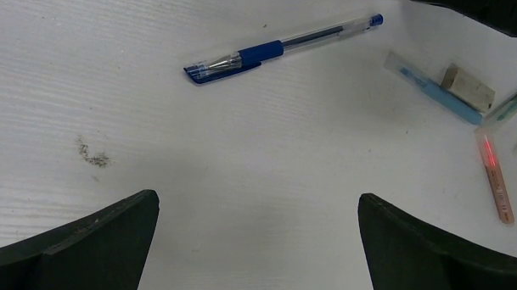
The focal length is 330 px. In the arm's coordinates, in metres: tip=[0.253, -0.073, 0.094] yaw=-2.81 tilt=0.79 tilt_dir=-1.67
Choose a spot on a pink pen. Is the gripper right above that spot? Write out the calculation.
Pink pen: pixel (497, 176)
Going straight down, the gripper lands at: (212, 165)
Offset right in the picture ≈ 0.278 m
Offset up in the picture ≈ -0.029 m
Picture right, in the arm's axes = (cos(yaw), sin(yaw)) = (cos(-2.81), sin(-2.81)) = (-0.946, -0.326)
Picture up, in the arm's axes = (-sin(yaw), cos(yaw)) = (0.326, -0.946)
Move = offset right * picture right + offset up * picture up = 0.278 * (-0.946, -0.326) + (-0.029) * (0.326, -0.946) = (-0.272, -0.063) m
New position = tip + move = (0.253, -0.073) + (-0.272, -0.063) = (-0.019, -0.136) m
Length of the move = sqrt((-0.272)^2 + (-0.063)^2) = 0.279 m
Lined up (within 0.02 m)? 0.279 >= 0.02, so no
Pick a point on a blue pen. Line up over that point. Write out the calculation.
Blue pen: pixel (284, 47)
Going straight down, the gripper lands at: (212, 165)
Offset right in the picture ≈ 0.049 m
Offset up in the picture ≈ 0.078 m
Picture right, in the arm's axes = (cos(yaw), sin(yaw)) = (cos(-2.81), sin(-2.81)) = (-0.946, -0.326)
Picture up, in the arm's axes = (-sin(yaw), cos(yaw)) = (0.326, -0.946)
Move = offset right * picture right + offset up * picture up = 0.049 * (-0.946, -0.326) + 0.078 * (0.326, -0.946) = (-0.021, -0.090) m
New position = tip + move = (0.253, -0.073) + (-0.021, -0.090) = (0.232, -0.163) m
Length of the move = sqrt((-0.021)^2 + (-0.090)^2) = 0.092 m
Lined up before the move (within 0.02 m)? 0.092 >= 0.02, so no
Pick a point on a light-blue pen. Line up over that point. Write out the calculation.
Light-blue pen: pixel (434, 87)
Going straight down, the gripper lands at: (212, 165)
Offset right in the picture ≈ 0.180 m
Offset up in the picture ≈ 0.054 m
Picture right, in the arm's axes = (cos(yaw), sin(yaw)) = (cos(-2.81), sin(-2.81)) = (-0.946, -0.326)
Picture up, in the arm's axes = (-sin(yaw), cos(yaw)) = (0.326, -0.946)
Move = offset right * picture right + offset up * picture up = 0.180 * (-0.946, -0.326) + 0.054 * (0.326, -0.946) = (-0.153, -0.110) m
New position = tip + move = (0.253, -0.073) + (-0.153, -0.110) = (0.100, -0.183) m
Length of the move = sqrt((-0.153)^2 + (-0.110)^2) = 0.188 m
Lined up before the move (within 0.02 m)? 0.188 >= 0.02, so no
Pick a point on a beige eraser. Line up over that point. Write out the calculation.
Beige eraser: pixel (467, 86)
Going straight down, the gripper lands at: (212, 165)
Offset right in the picture ≈ 0.215 m
Offset up in the picture ≈ 0.056 m
Picture right, in the arm's axes = (cos(yaw), sin(yaw)) = (cos(-2.81), sin(-2.81)) = (-0.946, -0.326)
Picture up, in the arm's axes = (-sin(yaw), cos(yaw)) = (0.326, -0.946)
Move = offset right * picture right + offset up * picture up = 0.215 * (-0.946, -0.326) + 0.056 * (0.326, -0.946) = (-0.185, -0.123) m
New position = tip + move = (0.253, -0.073) + (-0.185, -0.123) = (0.068, -0.196) m
Length of the move = sqrt((-0.185)^2 + (-0.123)^2) = 0.222 m
Lined up before the move (within 0.02 m)? 0.222 >= 0.02, so no
